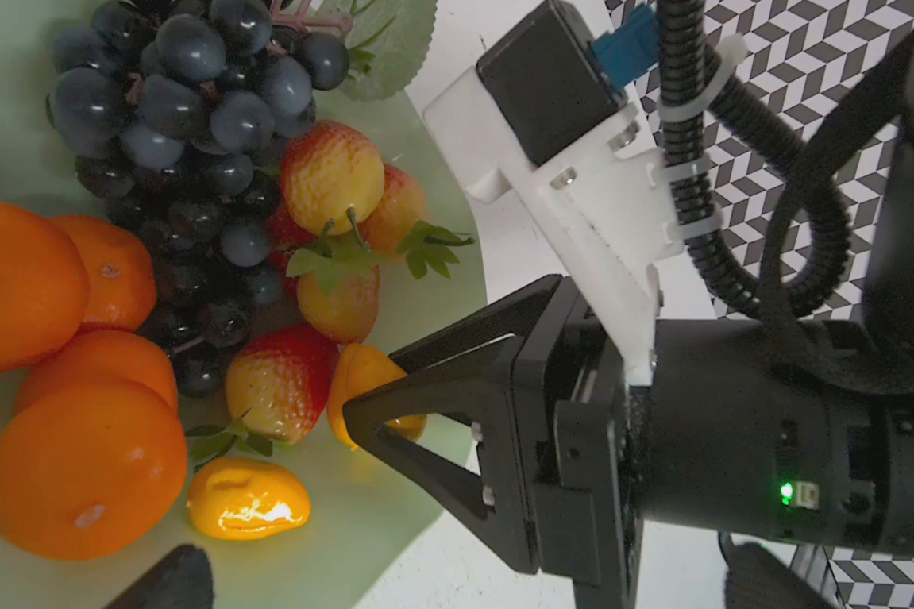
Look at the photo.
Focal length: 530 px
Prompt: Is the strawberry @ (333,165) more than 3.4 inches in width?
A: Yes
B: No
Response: B

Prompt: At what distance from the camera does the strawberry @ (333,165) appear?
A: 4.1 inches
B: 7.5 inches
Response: B

